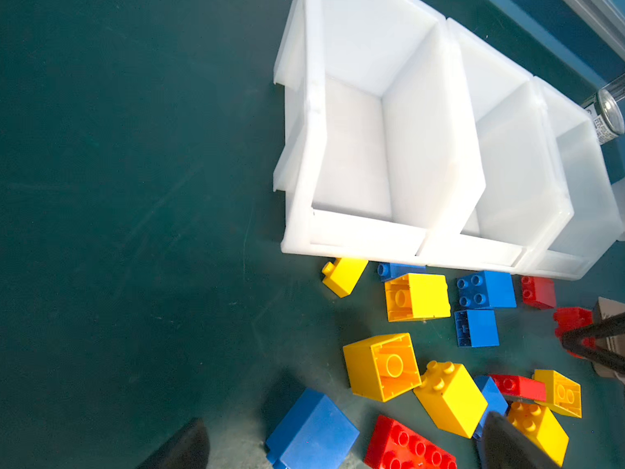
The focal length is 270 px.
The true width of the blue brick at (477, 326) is 38 millimetres.
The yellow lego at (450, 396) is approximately 42 millimetres in width.
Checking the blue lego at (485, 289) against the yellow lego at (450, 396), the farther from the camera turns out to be the blue lego.
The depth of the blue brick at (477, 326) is 248 millimetres.
